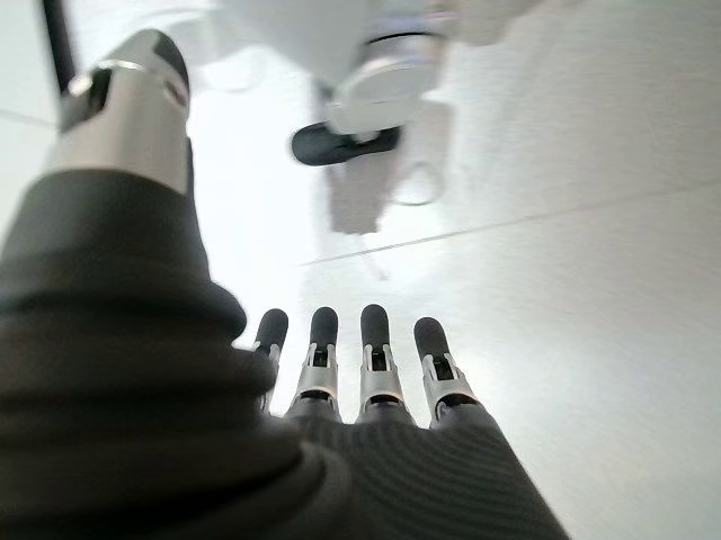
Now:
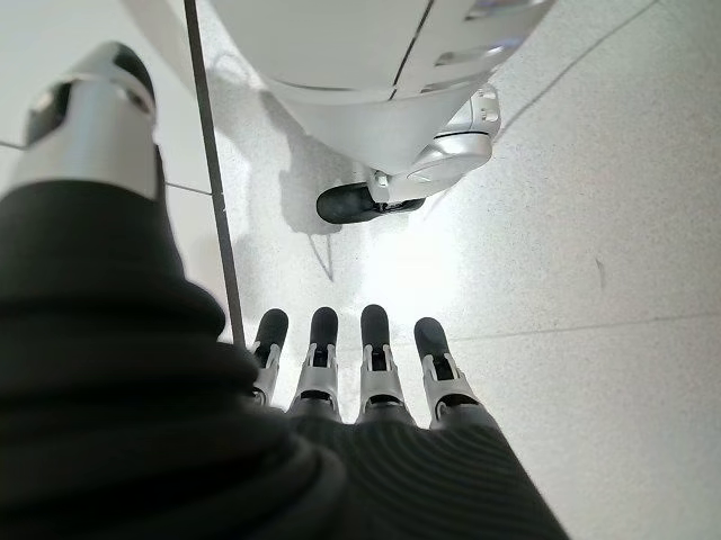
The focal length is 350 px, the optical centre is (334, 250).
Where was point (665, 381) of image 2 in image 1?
[542, 280]
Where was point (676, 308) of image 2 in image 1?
[546, 204]
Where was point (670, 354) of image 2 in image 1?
[545, 252]
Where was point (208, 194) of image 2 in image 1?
[45, 121]
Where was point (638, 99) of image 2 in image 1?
out of view
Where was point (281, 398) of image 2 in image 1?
hidden
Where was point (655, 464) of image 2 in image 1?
[541, 364]
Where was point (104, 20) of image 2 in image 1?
out of view
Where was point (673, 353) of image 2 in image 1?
[547, 251]
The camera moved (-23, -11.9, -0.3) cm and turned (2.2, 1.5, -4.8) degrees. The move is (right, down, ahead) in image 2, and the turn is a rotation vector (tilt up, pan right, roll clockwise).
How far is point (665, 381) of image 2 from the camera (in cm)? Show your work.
Same point in image 1: (542, 280)
Lens distortion: too large to triangulate
Depth ≈ 60.4 cm
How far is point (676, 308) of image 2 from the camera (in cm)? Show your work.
Same point in image 1: (546, 204)
Lens distortion: too large to triangulate
Depth ≈ 59.2 cm
